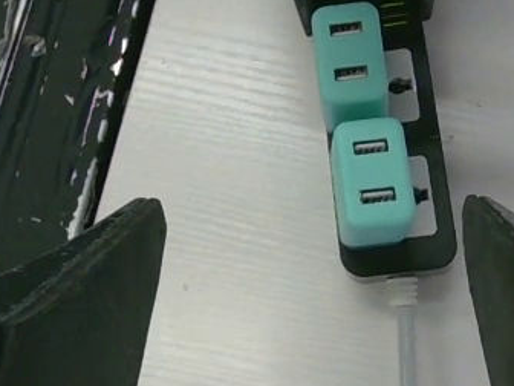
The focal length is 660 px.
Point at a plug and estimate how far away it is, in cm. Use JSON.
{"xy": [375, 199], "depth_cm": 23.2}
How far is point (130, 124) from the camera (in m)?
0.330
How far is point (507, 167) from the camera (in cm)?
30.7
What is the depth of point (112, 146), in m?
0.330
